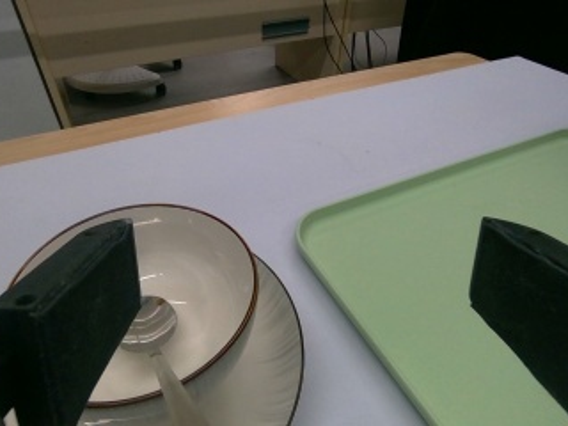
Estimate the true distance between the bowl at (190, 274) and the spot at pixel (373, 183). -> 0.208m.
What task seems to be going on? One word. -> Tidying
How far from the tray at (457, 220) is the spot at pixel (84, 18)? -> 1.290m.
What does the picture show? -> A robot gripper's dark fingers are held over a pale table with a bowl, a spoon, a plate and a light green tray.
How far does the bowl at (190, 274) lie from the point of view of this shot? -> 0.221m.
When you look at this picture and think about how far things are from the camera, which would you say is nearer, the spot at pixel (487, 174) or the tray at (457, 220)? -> The tray at (457, 220).
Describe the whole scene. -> A white bowl with a brown rim sits on a plate at the left, with a metal spoon in it, and a light green tray lies to the right on a pale tabletop. Two dark gripper fingers reach in from the sides. Behind the table are a wooden edge, a grey floor and some office furniture with cables.
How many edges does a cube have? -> Twelve edges
